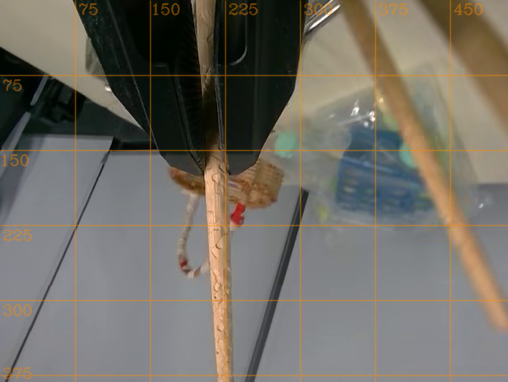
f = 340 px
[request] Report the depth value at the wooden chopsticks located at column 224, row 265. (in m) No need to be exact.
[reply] About 0.10 metres from the camera.
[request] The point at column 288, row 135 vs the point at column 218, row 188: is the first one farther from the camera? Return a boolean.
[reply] true
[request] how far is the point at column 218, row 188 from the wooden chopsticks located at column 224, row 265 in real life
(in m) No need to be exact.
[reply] approx 0.02 metres
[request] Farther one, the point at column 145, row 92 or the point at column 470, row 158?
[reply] That would be the point at column 470, row 158.
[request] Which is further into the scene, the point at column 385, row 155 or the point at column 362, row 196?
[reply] The point at column 362, row 196 is the more distant one.
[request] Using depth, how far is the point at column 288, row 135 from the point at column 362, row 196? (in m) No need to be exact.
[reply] Estimated: 0.13 metres.
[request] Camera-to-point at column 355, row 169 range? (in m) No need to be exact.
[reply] That's 0.42 metres.
